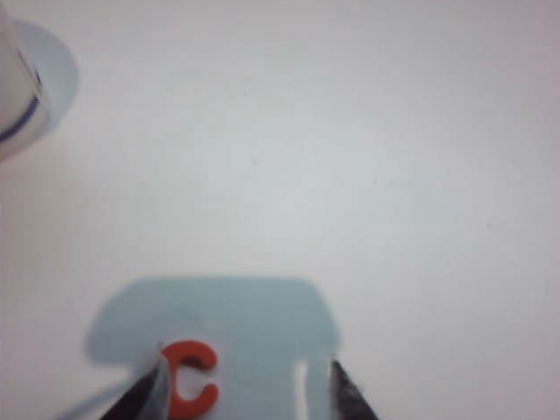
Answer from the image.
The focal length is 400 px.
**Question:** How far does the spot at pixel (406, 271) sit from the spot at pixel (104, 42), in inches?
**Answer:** About 6.6 in.

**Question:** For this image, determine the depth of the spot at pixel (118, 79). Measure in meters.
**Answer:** About 0.179 m.

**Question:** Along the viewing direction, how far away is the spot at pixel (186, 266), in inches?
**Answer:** About 5.9 in.

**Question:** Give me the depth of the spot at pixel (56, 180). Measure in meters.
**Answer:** About 0.158 m.

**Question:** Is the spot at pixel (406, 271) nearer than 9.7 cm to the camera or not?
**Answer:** Nope.

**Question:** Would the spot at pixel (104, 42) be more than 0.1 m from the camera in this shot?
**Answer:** Yep.

